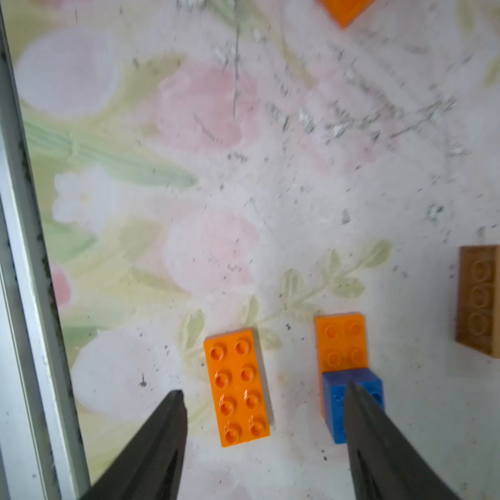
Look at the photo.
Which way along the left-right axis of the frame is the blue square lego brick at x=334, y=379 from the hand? Right.
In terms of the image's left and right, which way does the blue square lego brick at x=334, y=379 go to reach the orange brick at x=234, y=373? Left.
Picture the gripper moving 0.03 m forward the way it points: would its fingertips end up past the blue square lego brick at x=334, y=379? No.
